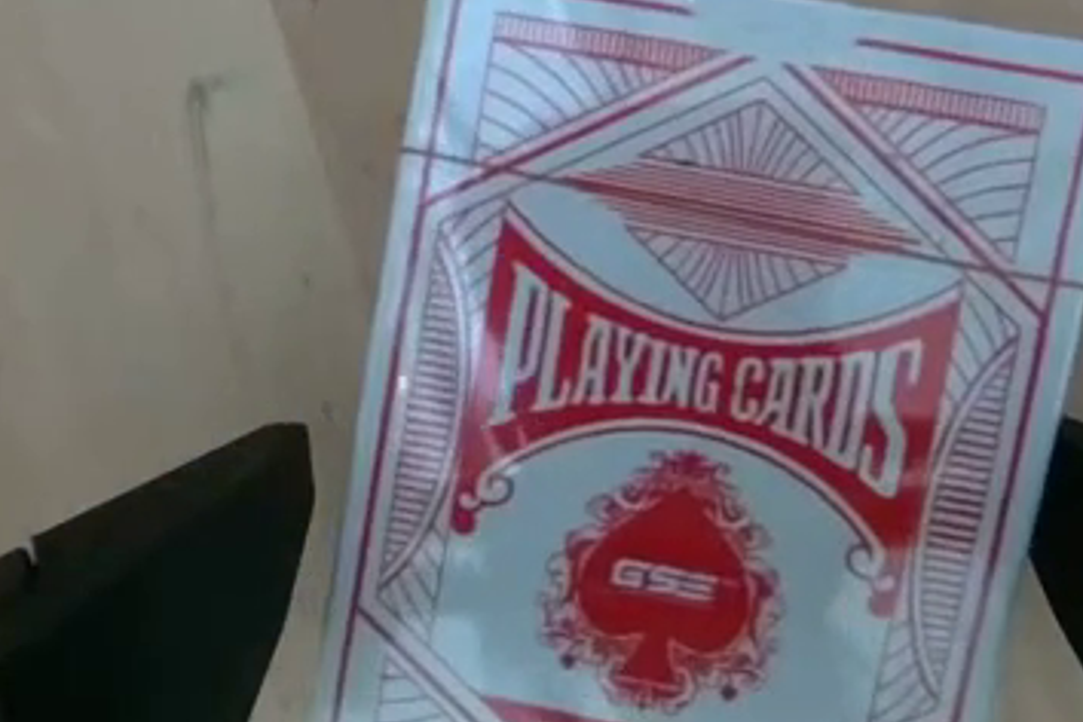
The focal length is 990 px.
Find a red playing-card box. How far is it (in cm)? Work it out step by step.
Location: (754, 191)
Opposite edges: (369, 373), (1038, 486)
Size in the image = √((1038 - 369)² + (486 - 373)²) = 678 px
Physical size ≈ 6.4 cm
Depth = focal length × physical size / size in the image = 990 × 6.4 / 678 = 9.3 cm
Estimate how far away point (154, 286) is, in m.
0.115
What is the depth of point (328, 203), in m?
0.113
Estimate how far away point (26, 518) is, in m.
0.118
